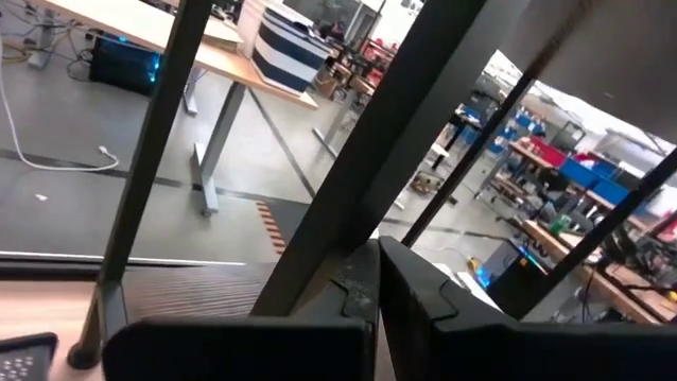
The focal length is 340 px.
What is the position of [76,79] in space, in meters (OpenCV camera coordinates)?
(-1.856, -0.791, 2.432)

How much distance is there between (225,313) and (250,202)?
1927 mm

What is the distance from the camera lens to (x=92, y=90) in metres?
2.404

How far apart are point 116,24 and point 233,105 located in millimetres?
681

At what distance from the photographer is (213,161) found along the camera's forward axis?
2.031 meters

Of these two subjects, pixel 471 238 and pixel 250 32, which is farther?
pixel 471 238

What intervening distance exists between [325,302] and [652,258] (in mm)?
2455

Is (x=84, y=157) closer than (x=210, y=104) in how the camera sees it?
Yes

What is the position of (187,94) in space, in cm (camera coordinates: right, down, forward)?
(-136.8, -86.4, 311.3)

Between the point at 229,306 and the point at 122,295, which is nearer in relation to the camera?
the point at 122,295

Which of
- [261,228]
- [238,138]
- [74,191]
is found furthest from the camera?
[238,138]

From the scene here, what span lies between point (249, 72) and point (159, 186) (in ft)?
2.719

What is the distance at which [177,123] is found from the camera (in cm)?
263.2

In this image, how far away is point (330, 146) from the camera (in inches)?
151.85

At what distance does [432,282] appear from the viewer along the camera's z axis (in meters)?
0.073

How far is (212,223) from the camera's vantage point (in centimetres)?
185.5

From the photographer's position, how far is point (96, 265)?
0.420 meters

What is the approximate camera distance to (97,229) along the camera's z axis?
145.5 cm

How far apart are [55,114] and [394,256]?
2.555 metres

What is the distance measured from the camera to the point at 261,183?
2467 mm

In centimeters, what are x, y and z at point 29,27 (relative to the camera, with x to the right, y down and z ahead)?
(-235.2, -124.3, 262.1)

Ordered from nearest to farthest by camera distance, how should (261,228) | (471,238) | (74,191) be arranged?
(74,191), (261,228), (471,238)

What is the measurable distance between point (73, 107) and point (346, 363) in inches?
106.75
